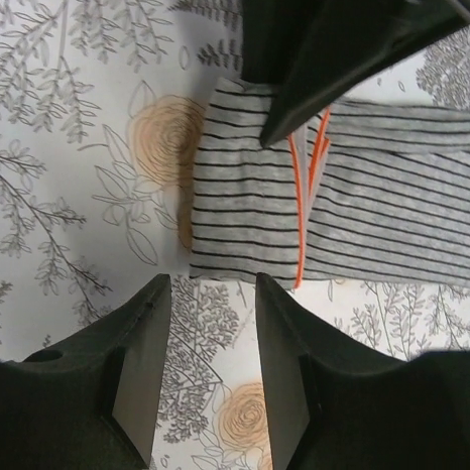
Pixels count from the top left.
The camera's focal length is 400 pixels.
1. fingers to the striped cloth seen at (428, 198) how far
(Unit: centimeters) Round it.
14 centimeters in a straight line.
